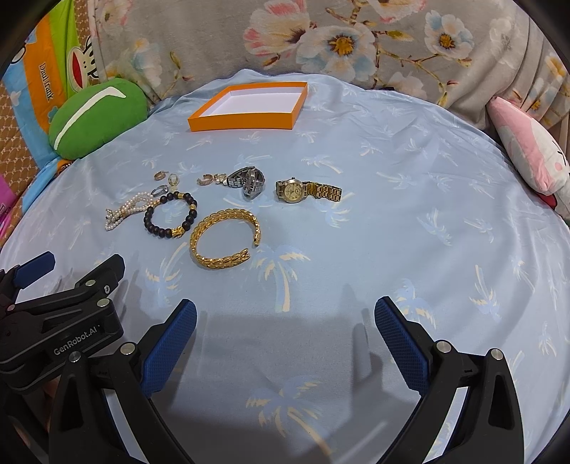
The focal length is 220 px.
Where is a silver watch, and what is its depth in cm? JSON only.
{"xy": [248, 182], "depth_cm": 20.7}
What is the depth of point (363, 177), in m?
0.238
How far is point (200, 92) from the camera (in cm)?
48.8
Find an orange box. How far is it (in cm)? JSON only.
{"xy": [242, 121], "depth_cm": 34.4}
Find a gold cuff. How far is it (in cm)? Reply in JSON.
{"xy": [224, 239], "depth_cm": 17.6}
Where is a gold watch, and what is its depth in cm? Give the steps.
Position in the image: (306, 191)
Endpoints: (275, 190), (341, 190)
Size in pixels = 341 - 275 = 66 px
True size ≈ 6.3 cm
Distance from the camera = focal length * true size / size in pixels = 220 * 6.3 / 66 = 21.0 cm
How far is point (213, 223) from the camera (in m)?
0.188
